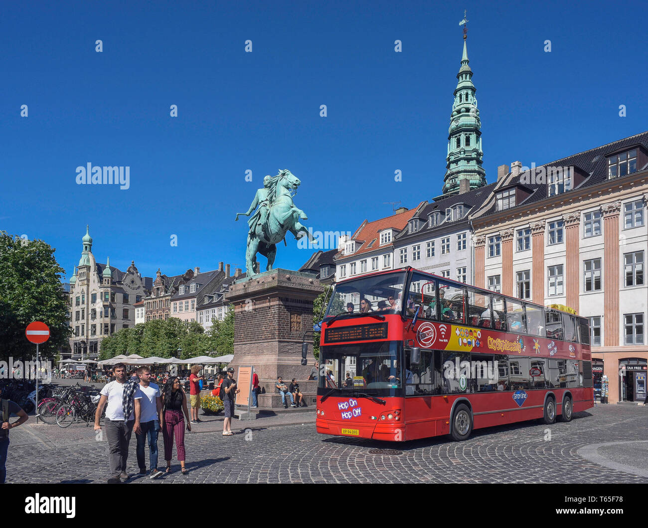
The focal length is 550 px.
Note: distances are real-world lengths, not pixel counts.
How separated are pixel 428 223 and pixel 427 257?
3.49 m

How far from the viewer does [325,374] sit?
1397cm

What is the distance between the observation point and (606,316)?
36.5 m

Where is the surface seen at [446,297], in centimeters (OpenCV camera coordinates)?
(317, 88, 1438)

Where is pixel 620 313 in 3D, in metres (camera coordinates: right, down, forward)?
(19.16, 3.22, 35.88)

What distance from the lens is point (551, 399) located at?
63.6 ft

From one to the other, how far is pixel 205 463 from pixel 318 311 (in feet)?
121

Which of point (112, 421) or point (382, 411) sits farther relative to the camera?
point (382, 411)

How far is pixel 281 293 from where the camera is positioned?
2202 centimetres

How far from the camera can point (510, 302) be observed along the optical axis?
17.1m

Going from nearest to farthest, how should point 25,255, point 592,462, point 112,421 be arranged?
point 112,421, point 592,462, point 25,255

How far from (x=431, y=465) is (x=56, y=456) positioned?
7.74 metres

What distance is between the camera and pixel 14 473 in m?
9.73

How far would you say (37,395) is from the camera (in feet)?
60.1

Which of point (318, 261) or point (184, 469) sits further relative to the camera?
point (318, 261)

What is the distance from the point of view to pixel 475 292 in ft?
50.9

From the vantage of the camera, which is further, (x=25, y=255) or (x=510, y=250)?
(x=510, y=250)

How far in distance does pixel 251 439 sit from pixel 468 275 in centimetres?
3666

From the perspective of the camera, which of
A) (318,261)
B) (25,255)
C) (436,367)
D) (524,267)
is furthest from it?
(318,261)

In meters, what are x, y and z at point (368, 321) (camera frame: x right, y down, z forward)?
(1.07, 1.37, 13.26)

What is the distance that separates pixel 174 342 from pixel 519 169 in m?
42.9

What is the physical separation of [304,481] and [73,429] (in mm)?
10664

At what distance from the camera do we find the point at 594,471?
9.92 m
